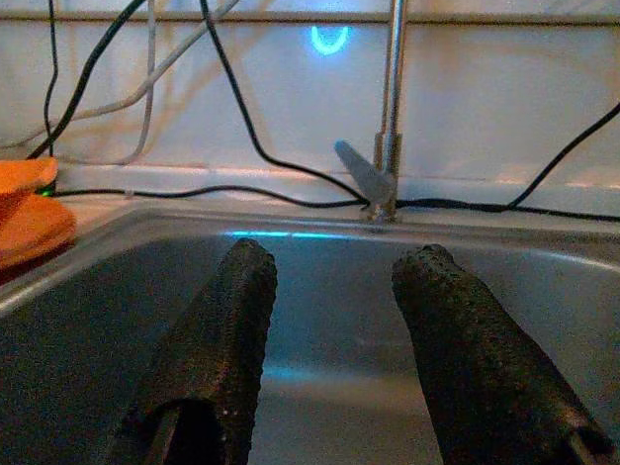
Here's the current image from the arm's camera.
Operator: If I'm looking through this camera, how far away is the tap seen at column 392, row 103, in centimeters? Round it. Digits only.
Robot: 38
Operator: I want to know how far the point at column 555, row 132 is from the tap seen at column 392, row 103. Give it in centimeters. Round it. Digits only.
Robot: 19
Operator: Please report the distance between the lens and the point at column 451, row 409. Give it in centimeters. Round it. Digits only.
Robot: 7
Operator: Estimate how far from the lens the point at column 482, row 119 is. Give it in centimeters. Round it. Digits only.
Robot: 42
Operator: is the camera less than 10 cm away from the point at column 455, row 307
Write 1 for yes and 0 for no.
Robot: 1
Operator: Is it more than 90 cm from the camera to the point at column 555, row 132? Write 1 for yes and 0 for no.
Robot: 0
